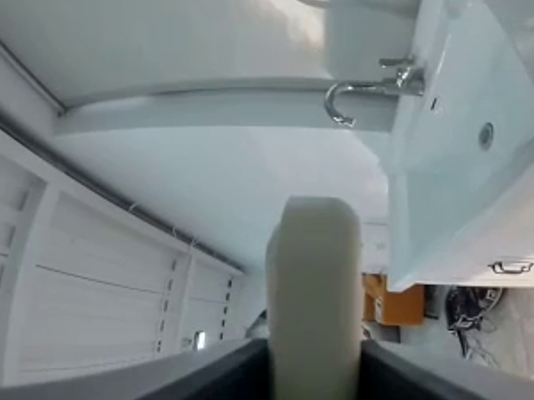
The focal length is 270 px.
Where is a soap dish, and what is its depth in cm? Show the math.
Pixel: (315, 292)
Opposite edges: (267, 337), (362, 337)
Size in pixels = 362 - 267 = 95 px
Actual size ≈ 3.5 cm
Depth = focal length × actual size / size in pixels = 270 × 3.5 / 95 = 9.9 cm
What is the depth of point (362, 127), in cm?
93.0
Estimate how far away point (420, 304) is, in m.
2.313
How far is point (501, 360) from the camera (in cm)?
119.3
